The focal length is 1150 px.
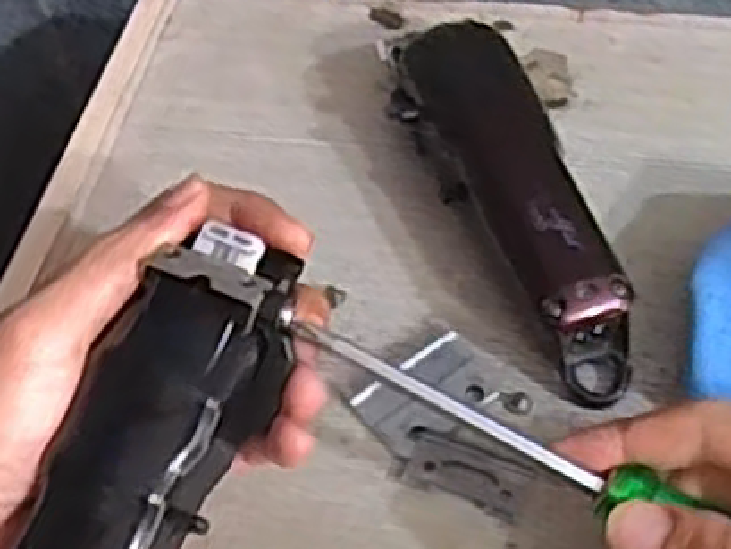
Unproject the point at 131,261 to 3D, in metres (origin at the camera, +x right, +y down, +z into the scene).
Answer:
(-0.068, -0.004, 0.344)

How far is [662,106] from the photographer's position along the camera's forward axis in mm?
475

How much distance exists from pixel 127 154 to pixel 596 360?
21.1cm

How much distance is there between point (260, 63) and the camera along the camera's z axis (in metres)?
0.512

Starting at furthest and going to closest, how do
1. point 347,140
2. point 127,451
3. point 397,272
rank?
point 347,140
point 397,272
point 127,451

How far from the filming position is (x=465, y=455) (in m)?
0.383

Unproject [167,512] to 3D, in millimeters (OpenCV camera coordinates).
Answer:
(-55, 66, 325)

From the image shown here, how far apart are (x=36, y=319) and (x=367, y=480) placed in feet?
0.389

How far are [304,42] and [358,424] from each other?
201 millimetres

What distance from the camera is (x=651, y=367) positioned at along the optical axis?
0.397 meters

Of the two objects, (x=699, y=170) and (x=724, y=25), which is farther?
(x=724, y=25)

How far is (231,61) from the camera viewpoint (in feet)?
1.684

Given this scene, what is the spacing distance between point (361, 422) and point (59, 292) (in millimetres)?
113

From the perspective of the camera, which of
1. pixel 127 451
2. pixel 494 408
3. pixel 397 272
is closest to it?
pixel 127 451

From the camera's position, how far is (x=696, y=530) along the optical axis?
293mm

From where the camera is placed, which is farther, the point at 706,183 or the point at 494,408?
the point at 706,183

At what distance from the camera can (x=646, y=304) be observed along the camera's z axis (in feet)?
1.359

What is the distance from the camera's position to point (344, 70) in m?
0.507

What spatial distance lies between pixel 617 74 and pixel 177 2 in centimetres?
20.4

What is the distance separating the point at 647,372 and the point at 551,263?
0.176 feet

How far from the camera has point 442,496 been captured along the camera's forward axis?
372mm

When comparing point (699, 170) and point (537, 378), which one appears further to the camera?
point (699, 170)

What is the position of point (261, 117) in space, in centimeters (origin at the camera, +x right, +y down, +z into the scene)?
(-4.3, -6.6, 49.2)
